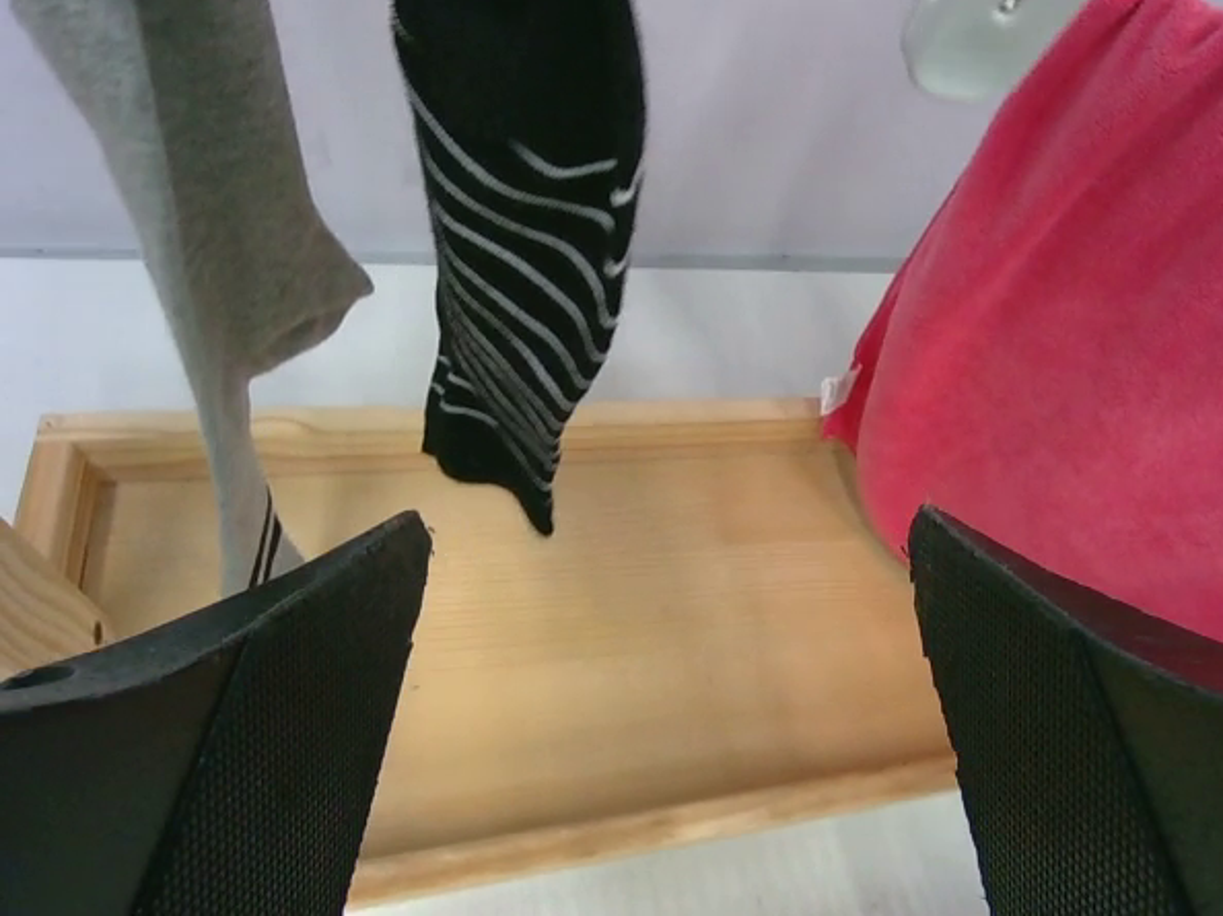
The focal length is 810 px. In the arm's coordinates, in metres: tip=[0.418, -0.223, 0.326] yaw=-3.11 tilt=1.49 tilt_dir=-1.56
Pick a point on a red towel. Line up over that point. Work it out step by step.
Red towel: pixel (1086, 359)
Going straight down, the gripper lands at: (508, 809)
Error right in the picture: about 0.210 m
Error up in the picture: about 0.152 m
Picture right, in the arm's axes = (cos(yaw), sin(yaw)) = (cos(-3.11), sin(-3.11)) = (-1.000, -0.032)
Picture up, in the arm's axes = (-sin(yaw), cos(yaw)) = (0.032, -1.000)
Move = error right * picture right + error up * picture up = 0.210 * (-1.000, -0.032) + 0.152 * (0.032, -1.000) = (-0.205, -0.159) m
New position = tip + move = (0.418, -0.223) + (-0.205, -0.159) = (0.213, -0.382) m
Length of the move = sqrt((-0.205)^2 + (-0.159)^2) = 0.259 m
Lined up already (within 0.02 m)? 0.259 >= 0.02, so no
